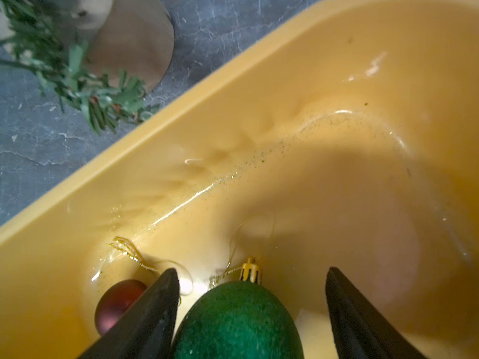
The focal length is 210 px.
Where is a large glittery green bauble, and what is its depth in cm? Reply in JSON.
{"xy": [238, 323], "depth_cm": 7.2}
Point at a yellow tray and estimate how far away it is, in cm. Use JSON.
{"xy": [363, 149], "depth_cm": 11.5}
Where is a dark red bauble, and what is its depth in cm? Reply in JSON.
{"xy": [121, 295], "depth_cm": 11.8}
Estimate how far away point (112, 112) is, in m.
0.085
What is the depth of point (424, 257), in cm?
10.7
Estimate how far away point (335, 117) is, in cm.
11.9
